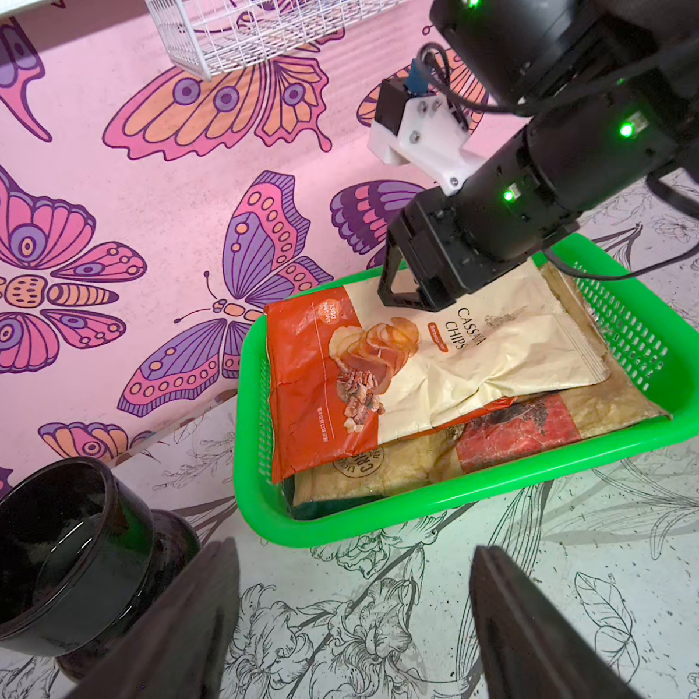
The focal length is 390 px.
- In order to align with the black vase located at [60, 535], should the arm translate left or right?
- left
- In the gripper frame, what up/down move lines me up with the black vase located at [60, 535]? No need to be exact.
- 14 cm down
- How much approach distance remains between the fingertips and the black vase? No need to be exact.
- about 12 cm
